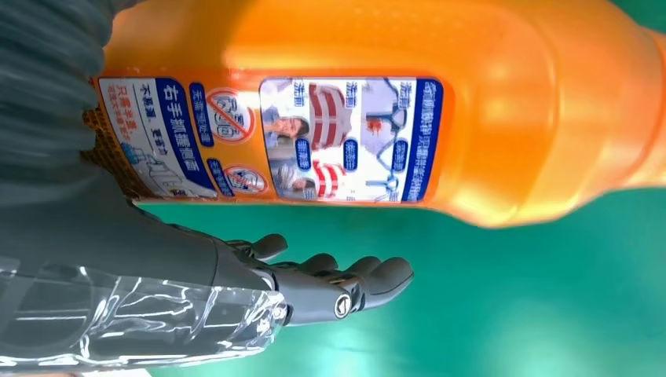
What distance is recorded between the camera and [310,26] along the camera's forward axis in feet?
0.33

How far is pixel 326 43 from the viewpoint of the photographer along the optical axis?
10.0cm

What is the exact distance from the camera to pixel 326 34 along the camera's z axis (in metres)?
0.10

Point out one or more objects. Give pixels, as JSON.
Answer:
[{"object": "printed label", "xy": [270, 137]}]
